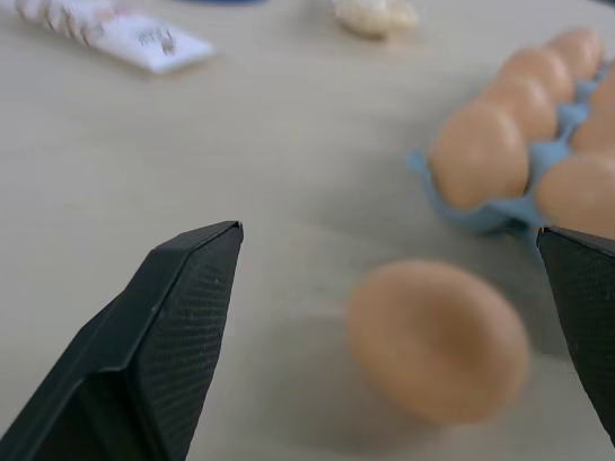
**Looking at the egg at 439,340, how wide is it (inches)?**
The egg at 439,340: about 1.8 inches.

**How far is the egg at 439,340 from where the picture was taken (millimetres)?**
104 millimetres from the camera.

